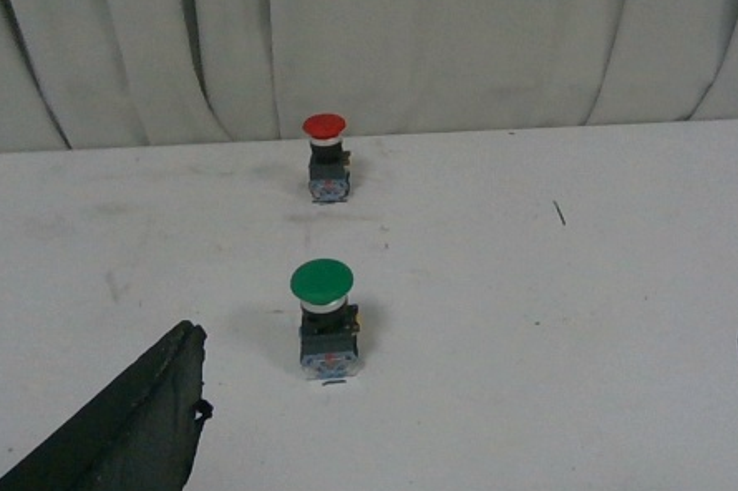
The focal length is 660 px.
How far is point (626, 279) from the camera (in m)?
0.507
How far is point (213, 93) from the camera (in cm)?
66.9
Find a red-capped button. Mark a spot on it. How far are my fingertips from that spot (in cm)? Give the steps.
Where the fingertips would meet: pixel (444, 323), depth ≈ 10.0 cm
Red-capped button: pixel (322, 126), depth ≈ 57.8 cm
Ahead = object depth − fingertip depth = 57.8 − 10.0 = 47.8 cm
Right of the fingertips ≈ -6.9 cm
Down from the fingertips ≈ -6.5 cm
Total distance = √(ahead² + right² + down²) = √(47.8² + (-6.9)² + (-6.5)²) = 48.7 cm
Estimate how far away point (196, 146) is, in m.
0.710
